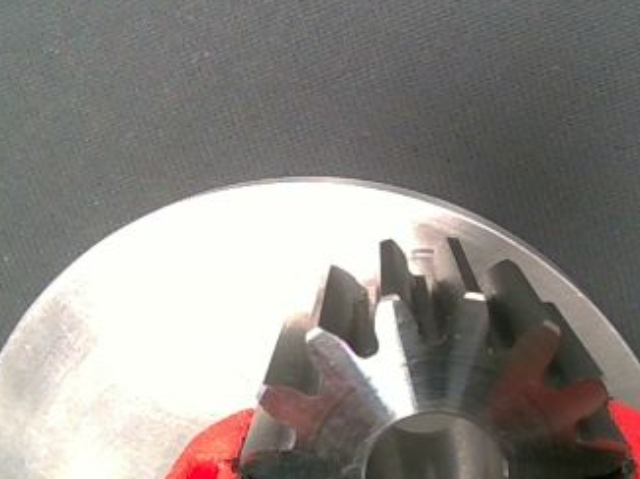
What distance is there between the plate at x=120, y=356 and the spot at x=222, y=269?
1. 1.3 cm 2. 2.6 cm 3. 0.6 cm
2. 2.6 cm

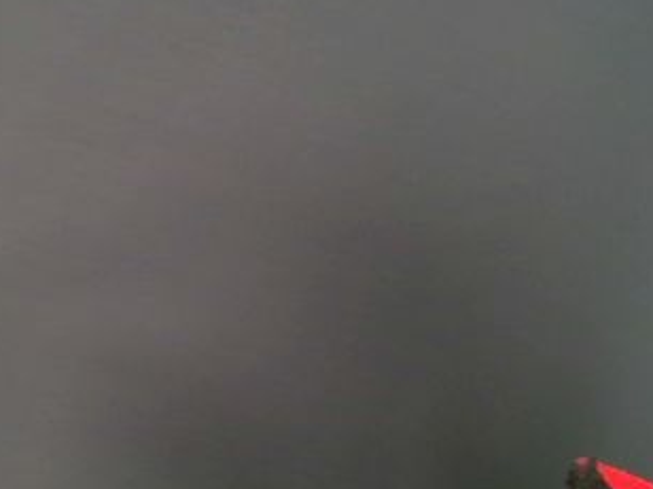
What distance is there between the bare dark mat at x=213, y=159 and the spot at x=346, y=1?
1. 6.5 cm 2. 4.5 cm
2. 4.5 cm

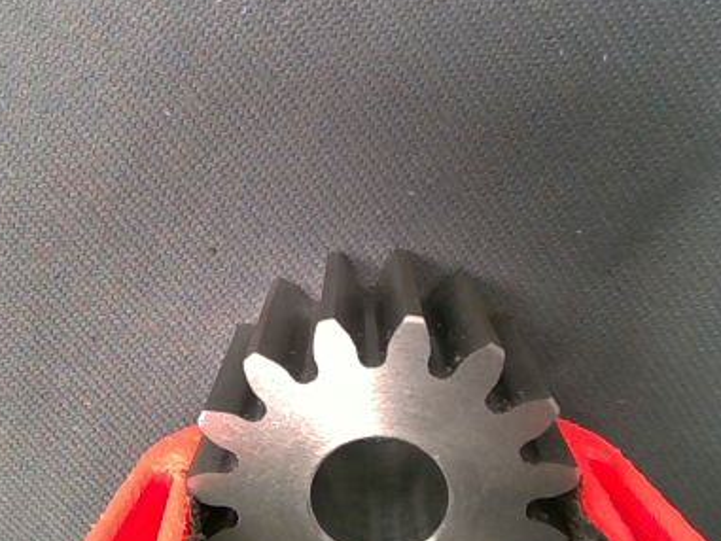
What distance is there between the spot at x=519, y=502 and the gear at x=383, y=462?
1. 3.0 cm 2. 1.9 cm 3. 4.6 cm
2. 1.9 cm

